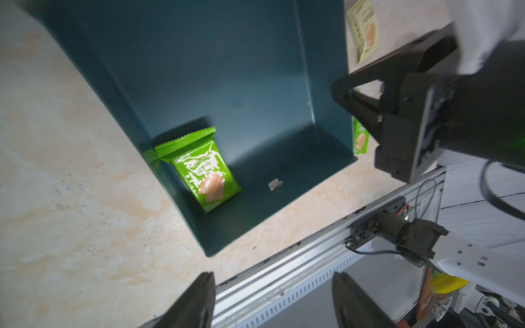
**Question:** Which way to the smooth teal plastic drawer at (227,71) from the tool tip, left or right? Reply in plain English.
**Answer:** For alignment with the smooth teal plastic drawer at (227,71), the direction of travel is left.

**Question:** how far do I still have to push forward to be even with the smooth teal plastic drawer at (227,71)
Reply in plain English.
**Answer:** The along-axis distance from the fingertips to the smooth teal plastic drawer at (227,71) works out to 0.159 m.

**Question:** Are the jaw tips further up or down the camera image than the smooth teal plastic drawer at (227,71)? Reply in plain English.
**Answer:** The jaw tips are further down in the camera image.

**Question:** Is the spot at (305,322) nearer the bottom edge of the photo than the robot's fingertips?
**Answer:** Yes.

